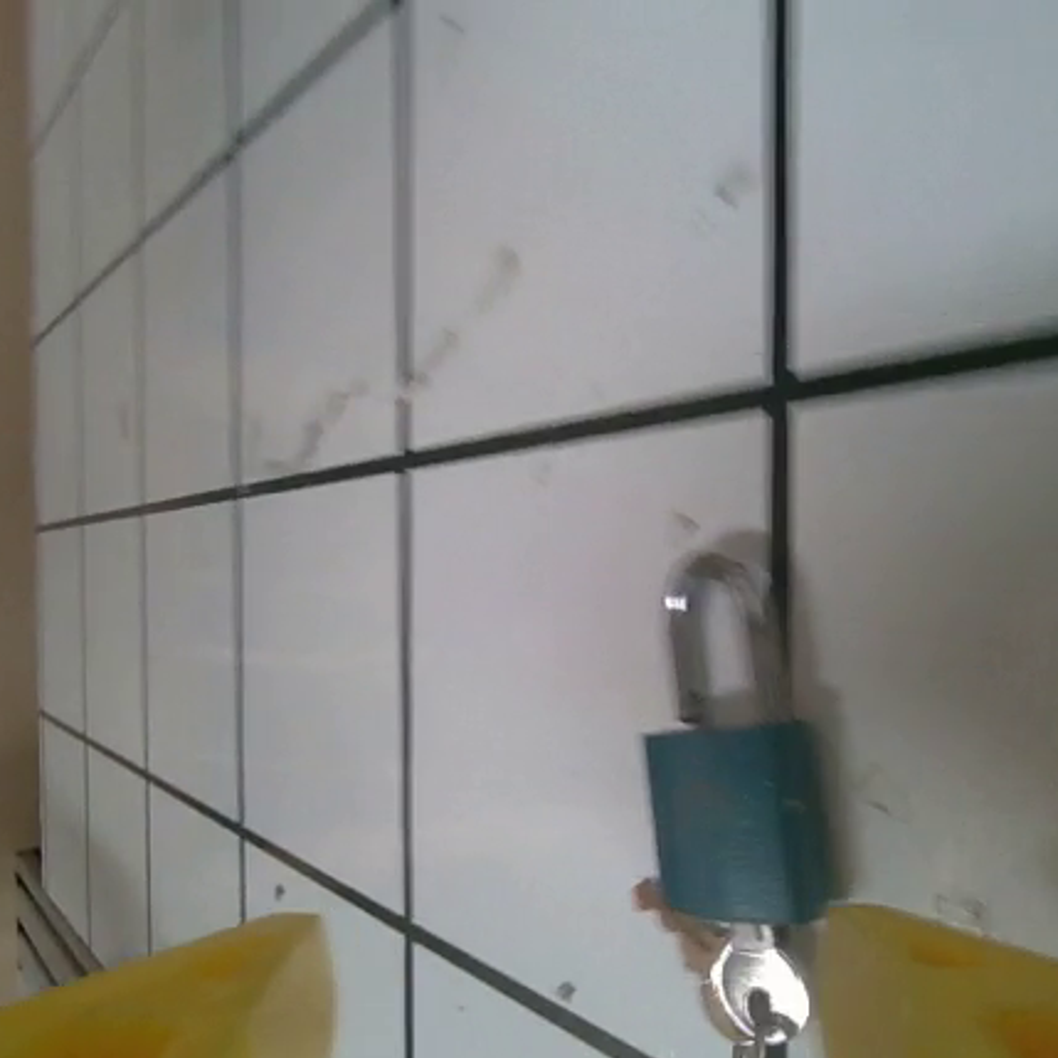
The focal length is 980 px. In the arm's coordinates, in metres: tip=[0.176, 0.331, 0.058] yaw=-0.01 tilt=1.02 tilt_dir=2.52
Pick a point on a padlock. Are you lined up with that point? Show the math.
Padlock: pixel (736, 790)
Where the gripper would land if lowered vertically: (860, 887)
Offset right in the picture ≈ -0.011 m
Offset up in the picture ≈ 0.012 m
Picture right, in the arm's axes = (cos(yaw), sin(yaw)) = (cos(-0.01), sin(-0.01)) = (1.000, -0.010)
Picture up, in the arm's axes = (-sin(yaw), cos(yaw)) = (0.010, 1.000)
Move = offset right × picture right + offset up × picture up = -0.011 × (1.000, -0.010) + 0.012 × (0.010, 1.000) = (-0.011, 0.012) m
Target = tip + move = (0.176, 0.331) + (-0.011, 0.012) = (0.165, 0.343) m
Length of the move = √((-0.011)² + 0.012²) = 0.016 m
Lined up (within 0.02 m)? 0.016 < 0.02, so yes
